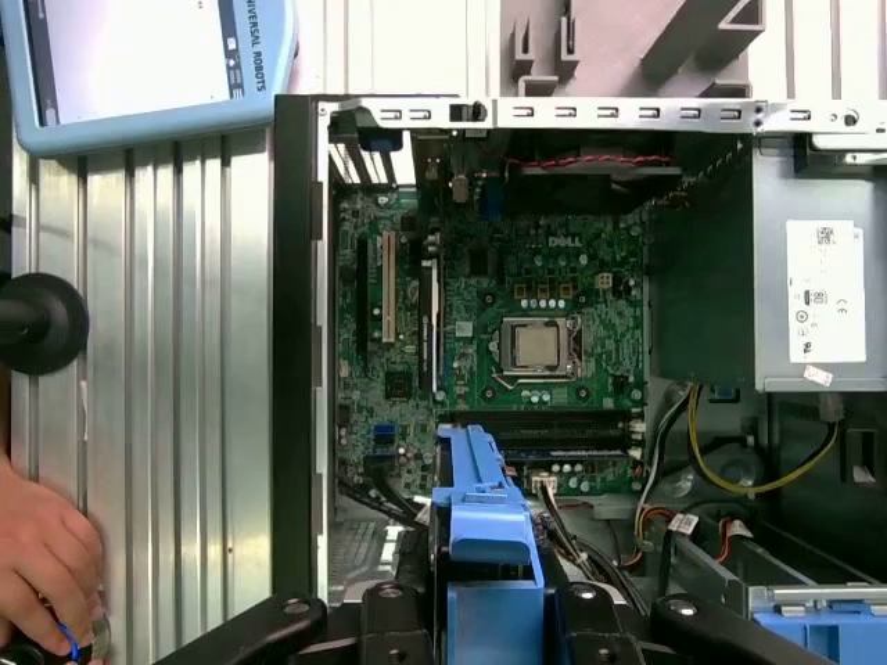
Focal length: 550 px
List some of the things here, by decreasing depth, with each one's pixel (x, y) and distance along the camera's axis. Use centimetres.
1. gray plastic part: [610, 45], 44.9 cm
2. green motherboard: [445, 317], 43.5 cm
3. gray plastic part: [523, 60], 42.7 cm
4. gray plastic part: [567, 60], 42.7 cm
5. gray plastic part: [746, 21], 42.6 cm
6. light blue tablet: [86, 75], 42.5 cm
7. gray plastic part: [719, 89], 41.8 cm
8. gray plastic part: [528, 86], 41.5 cm
9. gray plastic part: [832, 409], 36.0 cm

